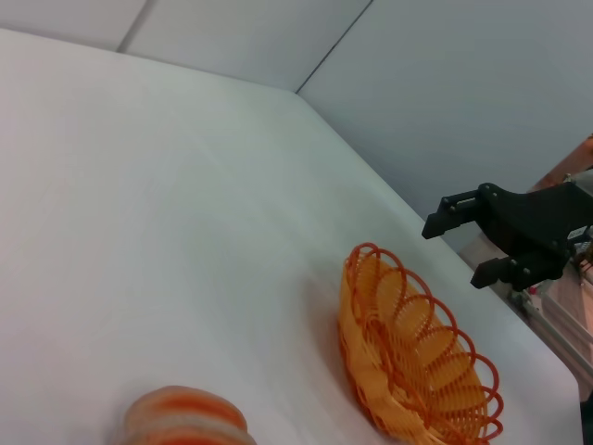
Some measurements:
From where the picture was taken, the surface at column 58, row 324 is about twenty-seven centimetres away.
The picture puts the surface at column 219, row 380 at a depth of thirty-one centimetres.
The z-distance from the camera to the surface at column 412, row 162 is eighty-seven centimetres.
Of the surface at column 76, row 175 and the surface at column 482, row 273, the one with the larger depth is the surface at column 482, row 273.
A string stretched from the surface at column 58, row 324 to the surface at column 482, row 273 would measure thirty-one centimetres.
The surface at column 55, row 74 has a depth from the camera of forty-four centimetres.
